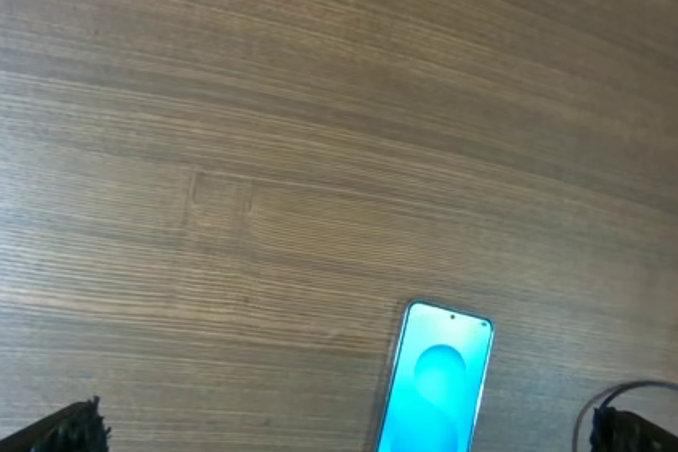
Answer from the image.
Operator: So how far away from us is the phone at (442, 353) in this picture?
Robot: ~37.0 cm
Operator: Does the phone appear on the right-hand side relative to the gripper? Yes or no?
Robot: Yes
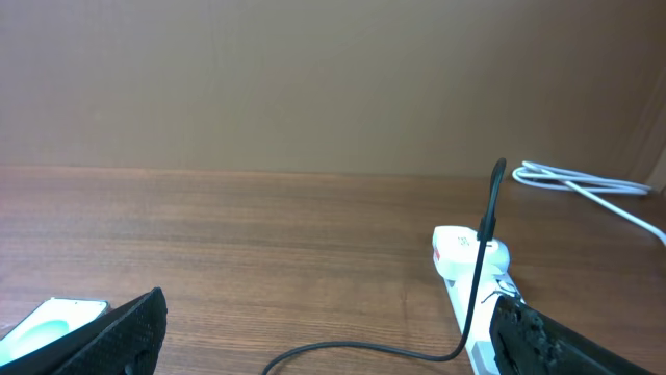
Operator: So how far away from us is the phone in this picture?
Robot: ~30.4 cm
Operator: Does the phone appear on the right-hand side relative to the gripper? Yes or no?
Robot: No
